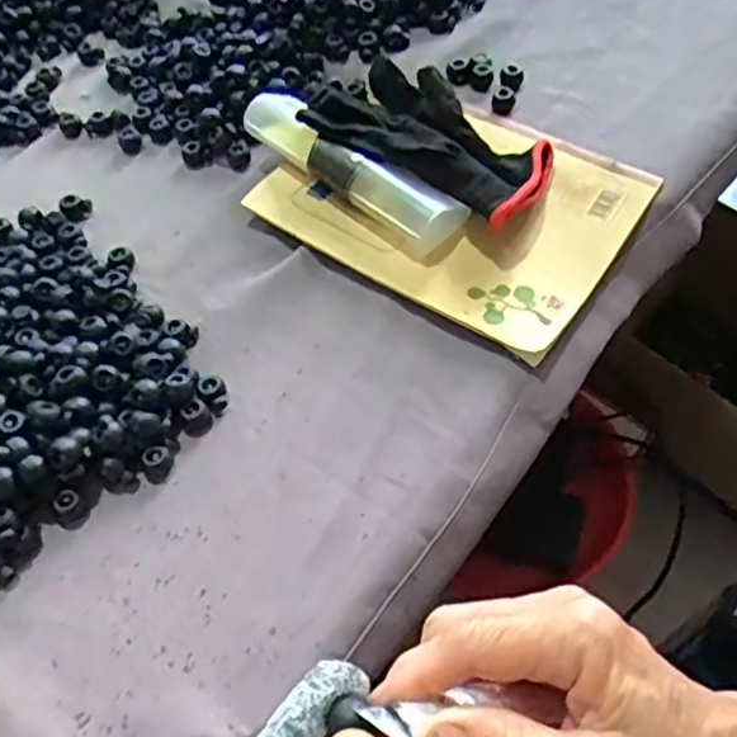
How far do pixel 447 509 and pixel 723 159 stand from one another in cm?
28.7

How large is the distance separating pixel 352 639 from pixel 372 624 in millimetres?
12

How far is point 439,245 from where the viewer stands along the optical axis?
0.449 meters

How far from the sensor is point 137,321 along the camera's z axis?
449mm

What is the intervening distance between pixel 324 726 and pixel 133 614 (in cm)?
14.5

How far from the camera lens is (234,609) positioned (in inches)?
14.31

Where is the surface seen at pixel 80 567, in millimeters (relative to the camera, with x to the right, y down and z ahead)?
(-135, 93, 379)

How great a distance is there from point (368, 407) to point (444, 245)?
0.338 ft

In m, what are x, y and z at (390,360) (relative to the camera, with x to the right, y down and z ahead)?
(0.012, -0.004, 0.437)

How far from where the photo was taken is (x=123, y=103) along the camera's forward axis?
57.6cm

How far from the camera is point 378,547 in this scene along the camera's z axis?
0.373 meters

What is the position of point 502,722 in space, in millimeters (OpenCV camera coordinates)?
(41, 107, 244)

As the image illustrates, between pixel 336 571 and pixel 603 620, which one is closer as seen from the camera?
pixel 603 620

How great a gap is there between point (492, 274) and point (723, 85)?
0.212 meters

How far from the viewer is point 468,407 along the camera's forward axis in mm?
411

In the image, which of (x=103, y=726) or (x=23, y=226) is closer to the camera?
(x=103, y=726)

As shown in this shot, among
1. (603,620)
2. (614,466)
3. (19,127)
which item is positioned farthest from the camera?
(614,466)

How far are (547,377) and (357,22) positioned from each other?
300mm

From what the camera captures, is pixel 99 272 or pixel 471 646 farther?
pixel 99 272

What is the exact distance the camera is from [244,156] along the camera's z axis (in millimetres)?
531

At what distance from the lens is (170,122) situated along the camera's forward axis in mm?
556

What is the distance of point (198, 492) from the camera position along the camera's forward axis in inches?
15.64

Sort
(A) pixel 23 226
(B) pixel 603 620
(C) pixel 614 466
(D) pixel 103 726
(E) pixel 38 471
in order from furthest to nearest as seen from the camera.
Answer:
(C) pixel 614 466
(A) pixel 23 226
(E) pixel 38 471
(D) pixel 103 726
(B) pixel 603 620
